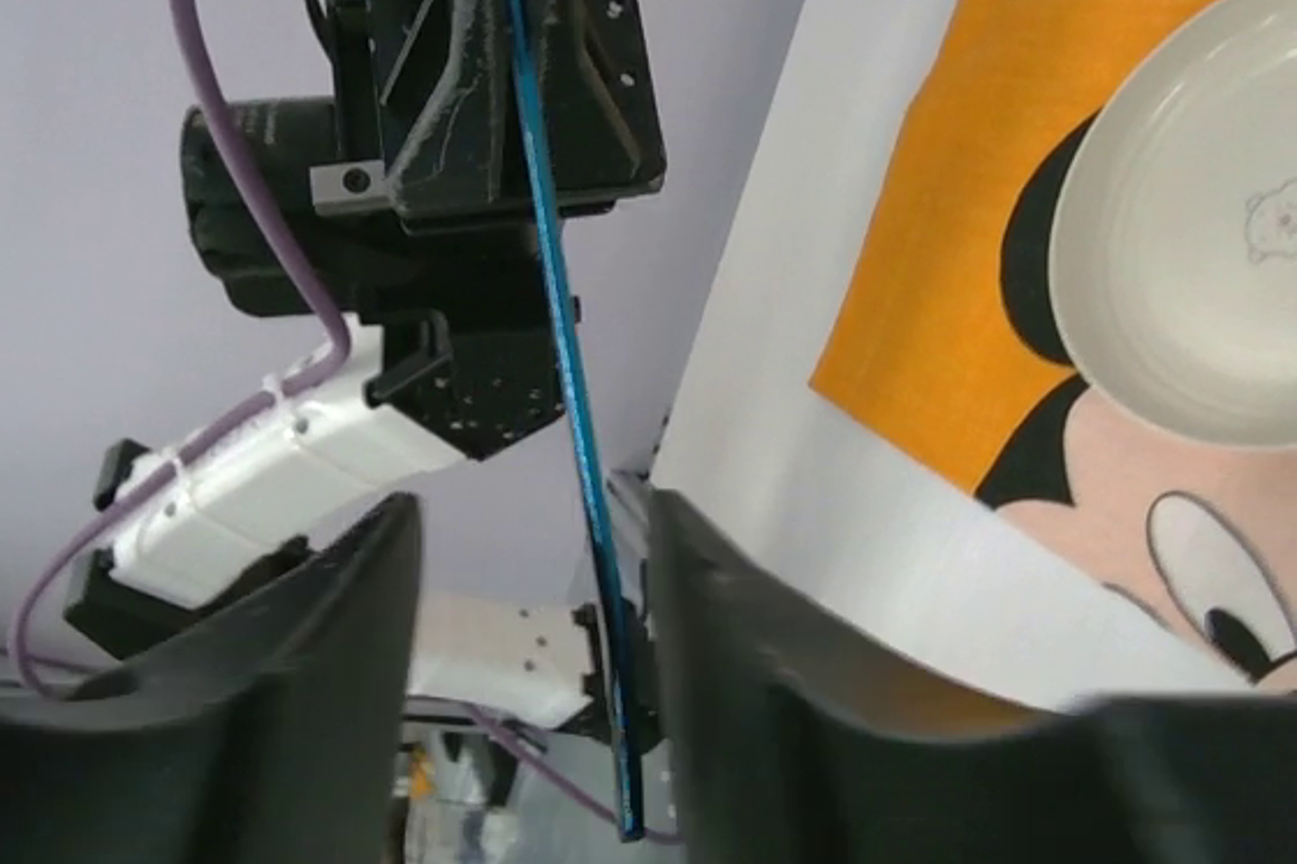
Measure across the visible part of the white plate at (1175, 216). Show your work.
Real size ≈ 18.1 cm
Edges: (1173, 35), (1173, 432)
Size in the image = 432 − 35 = 397 px
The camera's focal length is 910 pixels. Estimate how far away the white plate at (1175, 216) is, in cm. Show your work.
Distance = focal length × real size / size in the image = 910 × 18.1 / 397 = 41.5 cm
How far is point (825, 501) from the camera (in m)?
0.62
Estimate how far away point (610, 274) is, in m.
0.87
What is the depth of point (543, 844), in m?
0.94
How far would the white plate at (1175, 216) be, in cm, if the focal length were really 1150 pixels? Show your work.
Distance = focal length × real size / size in the image = 1150 × 18.1 / 397 = 52.4 cm
